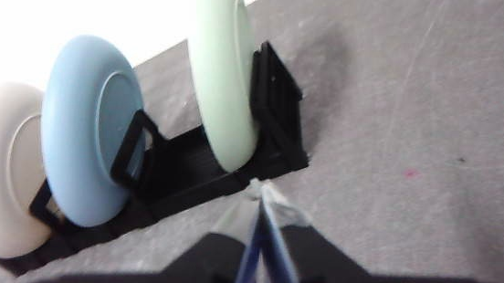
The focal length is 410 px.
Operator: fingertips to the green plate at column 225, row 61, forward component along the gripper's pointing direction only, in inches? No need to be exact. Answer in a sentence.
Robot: The remaining forward travel before the fingers are even with the green plate at column 225, row 61 is 7 inches.
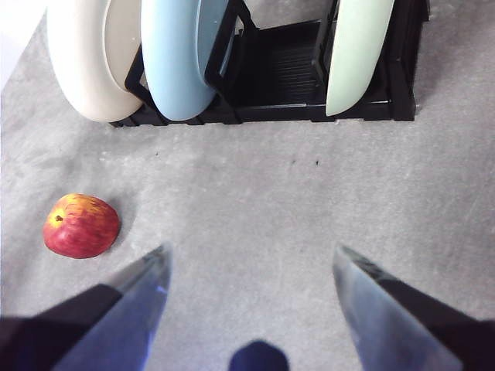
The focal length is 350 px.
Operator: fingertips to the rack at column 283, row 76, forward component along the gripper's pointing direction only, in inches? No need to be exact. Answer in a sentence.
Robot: The remaining forward travel before the fingers are even with the rack at column 283, row 76 is 11 inches.
